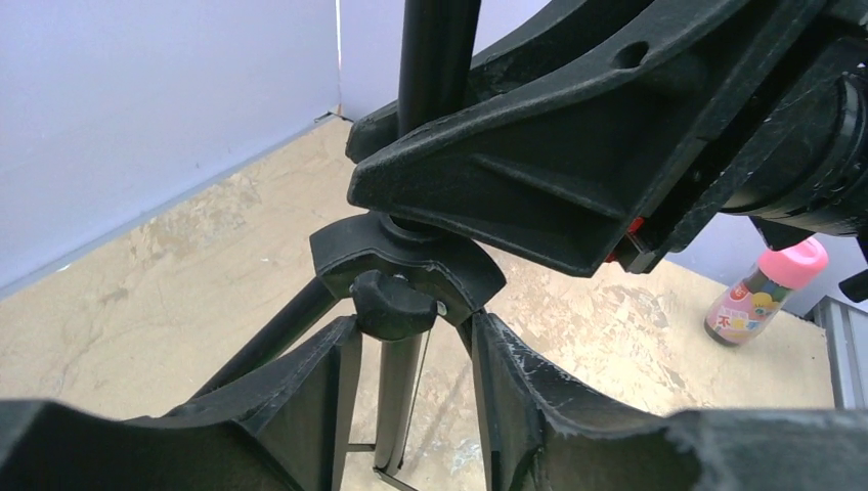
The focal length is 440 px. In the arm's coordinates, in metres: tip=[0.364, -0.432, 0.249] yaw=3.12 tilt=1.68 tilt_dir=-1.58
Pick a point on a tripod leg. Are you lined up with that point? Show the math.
Tripod leg: at (399, 355)
Spot straight below the gripper: (417, 323)
Offset right in the image: about -0.006 m
Offset up in the image: about 0.026 m (measured in the arm's xy plane; from this camera angle, the point appears below the landing spot)
Image right, in the arm's axes = (cos(yaw), sin(yaw)) = (cos(3.12), sin(3.12)) = (-1.000, 0.022)
Image up, in the arm's axes = (-sin(yaw), cos(yaw)) = (-0.022, -1.000)
Move = offset right * image right + offset up * image up = -0.006 * (-1.000, 0.022) + 0.026 * (-0.022, -1.000) = (0.005, -0.026) m
New position = tip + move = (0.364, -0.432) + (0.005, -0.026) = (0.369, -0.458) m
Length of the move = sqrt(0.005^2 + (-0.026)^2) = 0.026 m
Lined up (within 0.02 m)? 0.026 >= 0.02, so no
